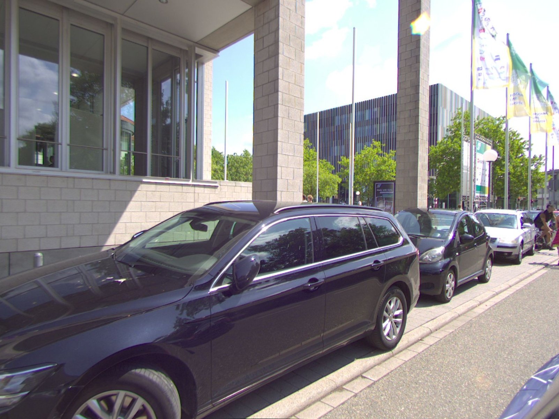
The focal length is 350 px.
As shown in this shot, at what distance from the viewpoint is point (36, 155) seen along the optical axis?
6.30m

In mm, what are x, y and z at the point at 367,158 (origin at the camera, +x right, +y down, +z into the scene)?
(11870, -6678, 47486)

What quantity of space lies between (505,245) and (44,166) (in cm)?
1095

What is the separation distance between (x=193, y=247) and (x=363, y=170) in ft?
154

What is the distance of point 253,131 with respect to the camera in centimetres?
604

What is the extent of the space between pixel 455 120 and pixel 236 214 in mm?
45205

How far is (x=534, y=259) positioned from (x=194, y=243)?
11144 millimetres

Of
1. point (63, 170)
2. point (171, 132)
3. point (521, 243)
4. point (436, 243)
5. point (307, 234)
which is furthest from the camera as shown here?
point (521, 243)

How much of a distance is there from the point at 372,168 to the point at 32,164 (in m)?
45.0

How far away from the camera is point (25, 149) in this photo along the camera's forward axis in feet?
20.7

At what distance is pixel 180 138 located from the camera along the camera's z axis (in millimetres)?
7725

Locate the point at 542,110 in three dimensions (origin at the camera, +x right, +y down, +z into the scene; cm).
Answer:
(1541, -560, 2109)

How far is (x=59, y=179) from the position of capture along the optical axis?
18.7ft

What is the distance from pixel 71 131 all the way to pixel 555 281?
35.0 ft

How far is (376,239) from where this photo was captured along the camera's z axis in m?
3.77

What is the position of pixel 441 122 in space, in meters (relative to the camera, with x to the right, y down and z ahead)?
(35.74, -18.50, 78.25)

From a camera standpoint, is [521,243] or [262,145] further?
[521,243]

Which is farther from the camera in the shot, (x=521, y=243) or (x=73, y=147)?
(x=521, y=243)

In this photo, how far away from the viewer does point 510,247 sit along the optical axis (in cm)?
958

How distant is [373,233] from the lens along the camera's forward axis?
146 inches

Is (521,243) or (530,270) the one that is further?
(521,243)

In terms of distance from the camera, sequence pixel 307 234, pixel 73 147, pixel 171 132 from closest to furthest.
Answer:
pixel 307 234 → pixel 73 147 → pixel 171 132

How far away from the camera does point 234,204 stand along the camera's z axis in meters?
3.26
